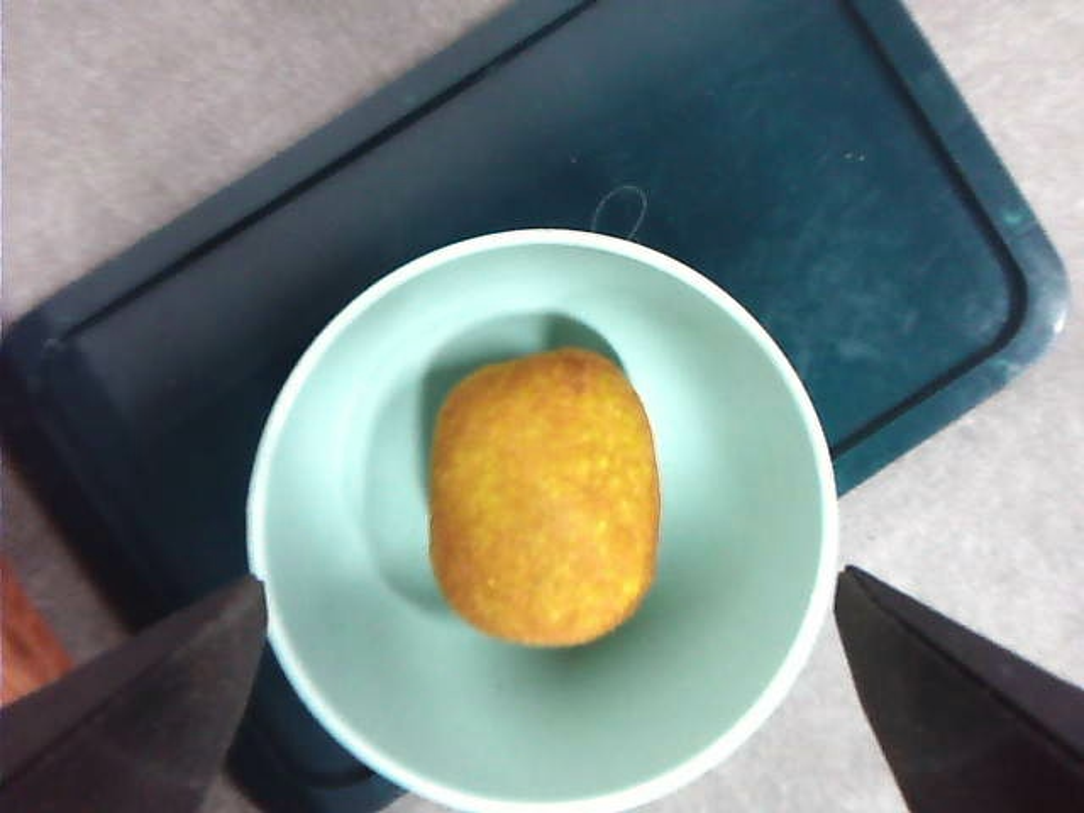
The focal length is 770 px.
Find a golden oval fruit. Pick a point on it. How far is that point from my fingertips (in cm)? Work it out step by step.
Where the fingertips would meet: at (561, 592), depth ≈ 12.3 cm
Golden oval fruit: at (546, 495), depth ≈ 16.9 cm
Forward = object depth - fingertip depth = 16.9 - 12.3 = 4.6 cm
Right of the fingertips ≈ -0.3 cm
Down from the fingertips ≈ -1.0 cm
Total distance = sqrt(forward^2 + right^2 + down^2) = sqrt(4.6^2 + (-0.3)^2 + (-1.0)^2) = 4.7 cm
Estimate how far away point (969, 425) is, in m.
0.221
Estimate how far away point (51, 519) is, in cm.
20.2
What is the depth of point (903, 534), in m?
0.220
